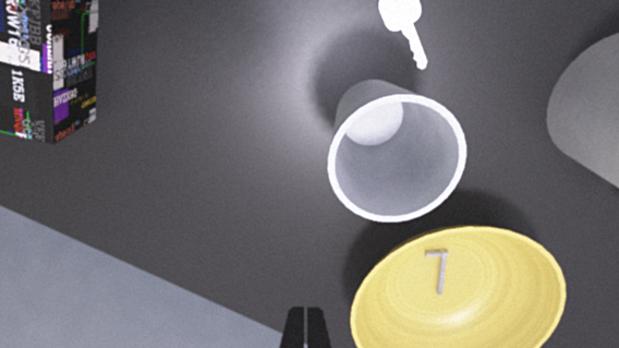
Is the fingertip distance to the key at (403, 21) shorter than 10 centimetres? nope
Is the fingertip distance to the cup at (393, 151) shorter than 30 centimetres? yep
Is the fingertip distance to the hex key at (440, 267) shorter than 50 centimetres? yep
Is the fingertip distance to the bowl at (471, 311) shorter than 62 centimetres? yep
